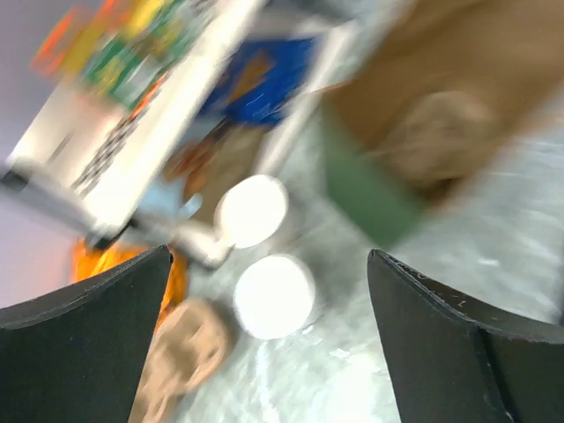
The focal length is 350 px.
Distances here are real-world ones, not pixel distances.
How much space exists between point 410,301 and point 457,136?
0.404m

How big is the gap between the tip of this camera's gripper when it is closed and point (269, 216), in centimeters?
28.0

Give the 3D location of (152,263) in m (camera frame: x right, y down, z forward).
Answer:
(-0.048, 0.019, 0.129)

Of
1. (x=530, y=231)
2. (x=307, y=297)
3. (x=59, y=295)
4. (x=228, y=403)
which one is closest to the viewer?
(x=59, y=295)

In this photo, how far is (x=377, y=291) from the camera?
13.3 centimetres

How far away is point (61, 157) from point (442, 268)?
1.646 feet

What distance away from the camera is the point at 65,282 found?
646 mm

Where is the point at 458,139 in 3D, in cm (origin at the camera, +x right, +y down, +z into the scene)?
(22.4, -9.3, 43.2)

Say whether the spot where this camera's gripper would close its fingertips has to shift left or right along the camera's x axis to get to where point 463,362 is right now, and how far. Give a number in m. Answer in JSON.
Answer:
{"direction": "right", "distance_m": 0.043}

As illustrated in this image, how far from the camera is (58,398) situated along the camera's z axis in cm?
7.7

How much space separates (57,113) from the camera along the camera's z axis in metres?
0.460

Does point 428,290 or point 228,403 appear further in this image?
point 228,403

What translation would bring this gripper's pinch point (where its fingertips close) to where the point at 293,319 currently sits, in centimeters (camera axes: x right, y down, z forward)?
(2.0, 9.3, 21.1)

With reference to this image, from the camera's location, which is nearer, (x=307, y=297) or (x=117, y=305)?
(x=117, y=305)

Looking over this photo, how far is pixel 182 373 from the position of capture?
472 mm

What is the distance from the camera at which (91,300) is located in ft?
0.289

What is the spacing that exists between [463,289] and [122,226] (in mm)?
404

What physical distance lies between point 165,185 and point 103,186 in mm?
184

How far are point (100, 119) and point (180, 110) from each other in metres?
0.121

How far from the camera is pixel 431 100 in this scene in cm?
45.4

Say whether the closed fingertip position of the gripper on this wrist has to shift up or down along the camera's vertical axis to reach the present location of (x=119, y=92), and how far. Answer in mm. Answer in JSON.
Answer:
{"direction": "up", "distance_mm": 151}

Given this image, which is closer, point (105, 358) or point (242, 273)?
point (105, 358)

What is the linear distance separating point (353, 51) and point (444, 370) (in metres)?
0.606

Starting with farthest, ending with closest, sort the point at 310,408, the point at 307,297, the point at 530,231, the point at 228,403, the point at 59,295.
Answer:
the point at 228,403, the point at 310,408, the point at 530,231, the point at 307,297, the point at 59,295

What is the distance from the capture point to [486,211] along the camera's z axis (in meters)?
0.430

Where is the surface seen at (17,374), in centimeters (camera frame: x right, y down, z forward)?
(-5.0, 3.0, 6.5)

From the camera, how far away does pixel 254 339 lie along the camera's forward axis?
49.7 cm
